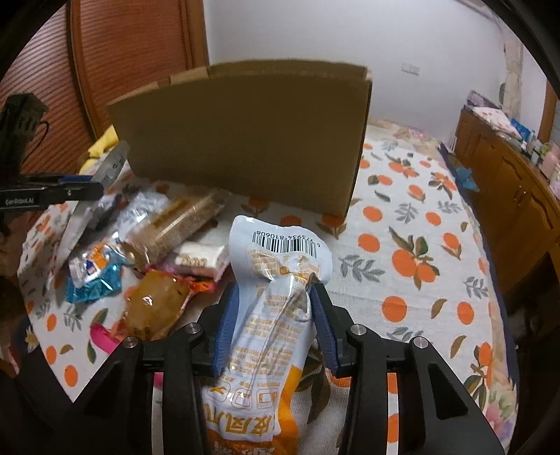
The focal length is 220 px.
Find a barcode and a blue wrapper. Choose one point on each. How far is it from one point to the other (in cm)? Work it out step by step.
Barcode: at (279, 244), depth ≈ 13.1 cm
Blue wrapper: at (107, 283), depth ≈ 13.8 cm
Offset across the image ≈ 14.8 cm
Depth offset = 13.8 - 13.1 = 0.7 cm
Total distance = sqrt(offset across the image^2 + depth offset^2) = sqrt(14.8^2 + 0.7^2) = 14.8 cm
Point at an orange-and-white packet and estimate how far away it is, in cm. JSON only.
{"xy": [275, 261], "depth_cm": 11.9}
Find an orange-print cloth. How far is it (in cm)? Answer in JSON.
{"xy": [411, 261], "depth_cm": 15.3}
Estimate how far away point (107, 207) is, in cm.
21.6
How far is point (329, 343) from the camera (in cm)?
7.3
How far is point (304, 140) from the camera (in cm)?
14.4
